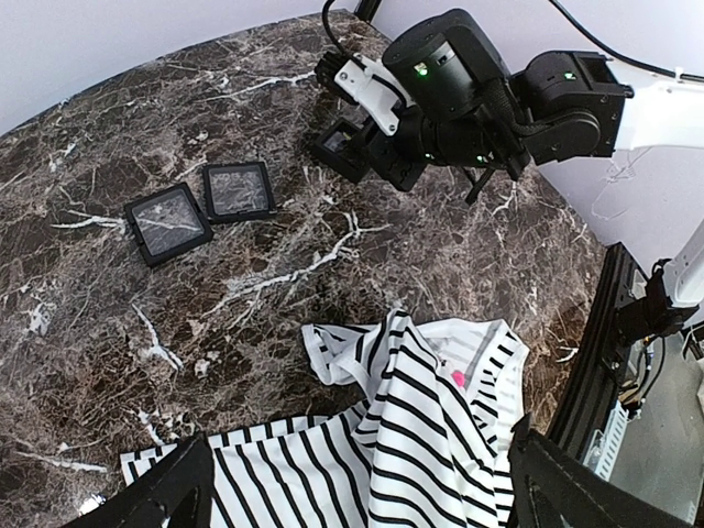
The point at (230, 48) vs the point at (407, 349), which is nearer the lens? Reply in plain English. In the comparison between the point at (230, 48) and the point at (407, 349), the closer to the camera is the point at (407, 349).
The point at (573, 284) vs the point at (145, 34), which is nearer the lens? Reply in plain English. In the comparison between the point at (573, 284) and the point at (145, 34), the closer to the camera is the point at (145, 34).
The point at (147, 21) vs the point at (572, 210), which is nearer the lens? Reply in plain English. In the comparison between the point at (147, 21) and the point at (572, 210), the closer to the camera is the point at (147, 21).
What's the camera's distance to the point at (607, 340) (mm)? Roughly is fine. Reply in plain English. The depth of the point at (607, 340) is 474 mm.
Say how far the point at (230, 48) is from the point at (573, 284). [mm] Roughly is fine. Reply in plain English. The actual distance between the point at (230, 48) and the point at (573, 284) is close to 629 mm.
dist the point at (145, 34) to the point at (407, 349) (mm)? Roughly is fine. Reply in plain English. The estimated distance from the point at (407, 349) to the point at (145, 34) is 491 mm.
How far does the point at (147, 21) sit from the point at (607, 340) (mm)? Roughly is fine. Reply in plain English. From the point at (607, 340) to the point at (147, 21) it is 788 mm.
